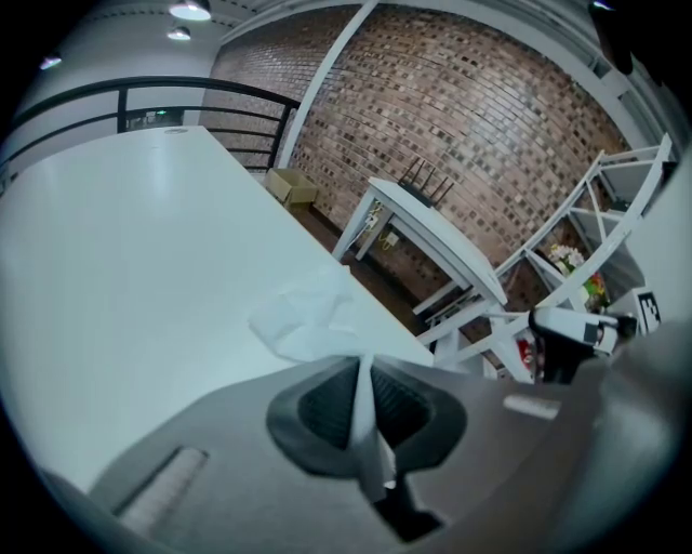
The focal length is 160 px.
The z-distance from the camera to pixel [223, 210] is 5in.
Pixel [354, 326] has a depth from the camera of 5in.
Pixel [271, 143] is at a depth of 57in.
The z-distance from the camera to pixel [446, 254] is 23in.
